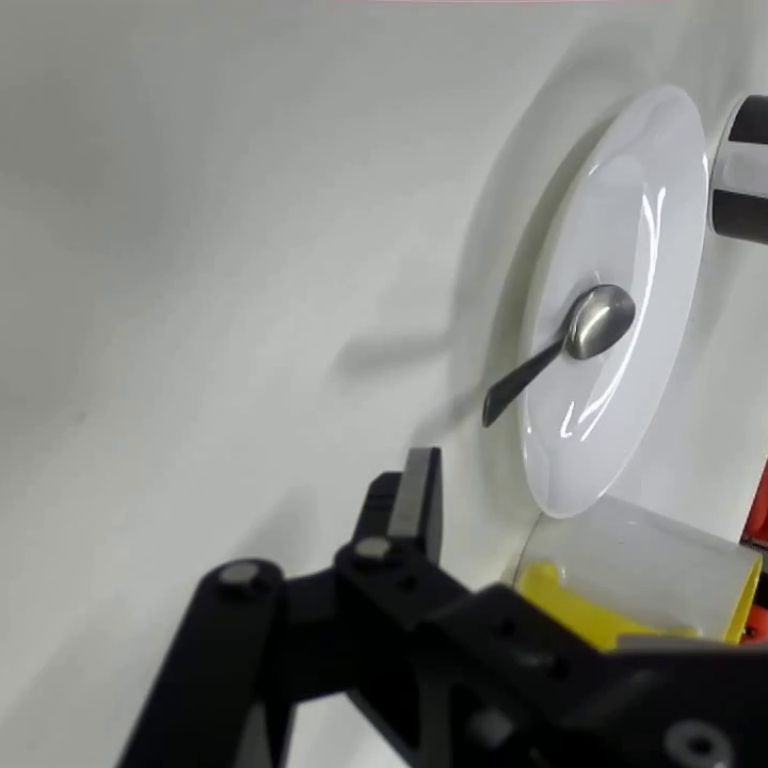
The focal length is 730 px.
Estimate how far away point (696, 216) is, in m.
0.37
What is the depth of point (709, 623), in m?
0.30
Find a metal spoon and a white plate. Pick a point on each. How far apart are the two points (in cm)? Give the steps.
Metal spoon: pixel (602, 313), depth ≈ 30.6 cm
White plate: pixel (625, 238), depth ≈ 32.8 cm
Gap in the image plane ≈ 3.8 cm
Depth gap = 32.8 - 30.6 = 2.2 cm
Straight-line distance = √(gap in the image plane² + depth gap²) = √(3.8² + 2.2²) = 4.4 cm
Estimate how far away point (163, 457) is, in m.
0.15
